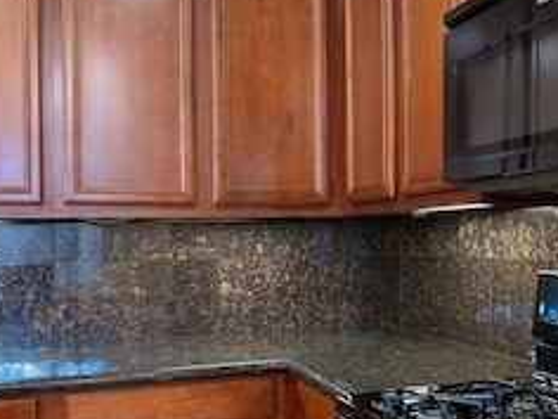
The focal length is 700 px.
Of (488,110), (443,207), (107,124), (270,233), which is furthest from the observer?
(270,233)

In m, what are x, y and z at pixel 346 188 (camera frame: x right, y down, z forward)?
(0.25, -0.07, 2.49)

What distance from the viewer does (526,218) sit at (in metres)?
1.98

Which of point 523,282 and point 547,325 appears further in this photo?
point 523,282

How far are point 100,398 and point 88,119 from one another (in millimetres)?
890

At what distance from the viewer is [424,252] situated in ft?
8.34

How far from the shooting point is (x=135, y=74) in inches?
92.3

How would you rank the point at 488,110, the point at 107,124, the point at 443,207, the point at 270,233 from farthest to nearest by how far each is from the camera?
the point at 270,233 > the point at 107,124 > the point at 443,207 > the point at 488,110

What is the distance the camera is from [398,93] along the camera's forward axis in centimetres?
210

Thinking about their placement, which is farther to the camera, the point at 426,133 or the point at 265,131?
the point at 265,131

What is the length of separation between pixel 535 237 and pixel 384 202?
480mm

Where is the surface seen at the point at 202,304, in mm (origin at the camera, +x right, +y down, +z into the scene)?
(-286, 363, 2637)

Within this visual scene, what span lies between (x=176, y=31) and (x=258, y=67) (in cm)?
30

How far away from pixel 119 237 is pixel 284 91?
804 millimetres

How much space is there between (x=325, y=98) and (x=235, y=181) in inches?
17.6

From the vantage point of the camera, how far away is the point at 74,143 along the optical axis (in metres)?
2.27

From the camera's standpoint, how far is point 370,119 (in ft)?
7.48

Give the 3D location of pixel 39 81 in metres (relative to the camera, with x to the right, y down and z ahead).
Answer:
(-0.75, -0.40, 2.25)

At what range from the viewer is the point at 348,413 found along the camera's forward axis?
1.57 meters

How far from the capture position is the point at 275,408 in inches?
84.5

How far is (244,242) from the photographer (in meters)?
2.70

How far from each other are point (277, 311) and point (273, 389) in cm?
60

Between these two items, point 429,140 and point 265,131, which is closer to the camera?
point 429,140
